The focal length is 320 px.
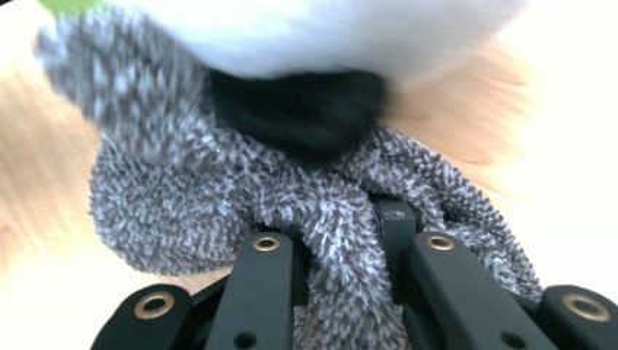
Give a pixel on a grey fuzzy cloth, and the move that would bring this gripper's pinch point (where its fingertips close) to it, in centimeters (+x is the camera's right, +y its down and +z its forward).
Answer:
[219, 183], offset (-3.5, -0.6, -2.0)

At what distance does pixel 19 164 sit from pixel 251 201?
20.1 cm

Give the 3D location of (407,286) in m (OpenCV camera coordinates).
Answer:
(0.024, 0.026, 0.075)

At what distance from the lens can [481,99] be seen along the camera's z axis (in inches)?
7.49

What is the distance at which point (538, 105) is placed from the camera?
7.25 inches

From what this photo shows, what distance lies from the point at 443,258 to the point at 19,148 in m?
0.263

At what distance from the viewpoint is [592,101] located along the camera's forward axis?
182 millimetres

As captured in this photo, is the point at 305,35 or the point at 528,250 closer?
the point at 305,35

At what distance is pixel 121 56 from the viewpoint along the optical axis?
79mm

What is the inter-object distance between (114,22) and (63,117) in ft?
0.612

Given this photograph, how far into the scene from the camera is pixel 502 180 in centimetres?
16.2

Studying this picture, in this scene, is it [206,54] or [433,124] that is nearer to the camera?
[206,54]

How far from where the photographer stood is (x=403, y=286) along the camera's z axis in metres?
0.078

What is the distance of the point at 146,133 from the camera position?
8.5cm

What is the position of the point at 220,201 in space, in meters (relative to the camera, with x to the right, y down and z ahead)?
(-0.025, 0.008, 0.092)

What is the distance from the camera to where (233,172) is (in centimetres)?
9.0

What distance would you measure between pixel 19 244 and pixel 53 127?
0.084 m

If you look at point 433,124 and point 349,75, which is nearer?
point 349,75
